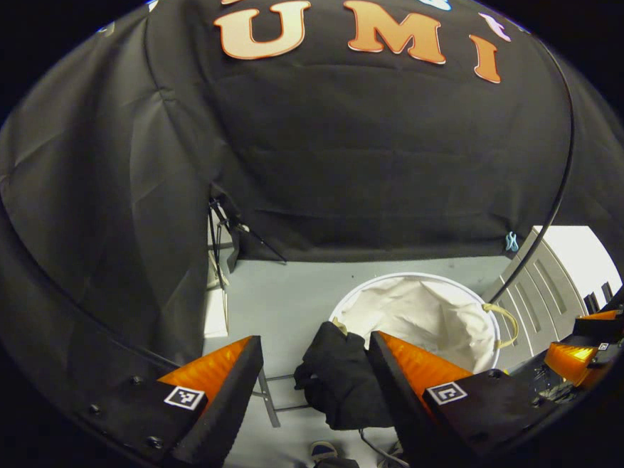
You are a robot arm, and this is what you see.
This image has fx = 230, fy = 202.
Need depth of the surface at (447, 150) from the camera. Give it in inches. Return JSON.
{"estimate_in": 26.8}
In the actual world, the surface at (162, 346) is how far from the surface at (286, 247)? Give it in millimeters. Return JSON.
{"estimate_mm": 727}
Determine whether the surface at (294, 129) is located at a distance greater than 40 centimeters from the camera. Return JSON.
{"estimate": true}
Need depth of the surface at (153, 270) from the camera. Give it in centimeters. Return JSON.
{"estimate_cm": 62.9}
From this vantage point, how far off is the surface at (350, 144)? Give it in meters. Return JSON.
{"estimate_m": 0.713}
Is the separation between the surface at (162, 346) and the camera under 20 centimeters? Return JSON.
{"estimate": false}
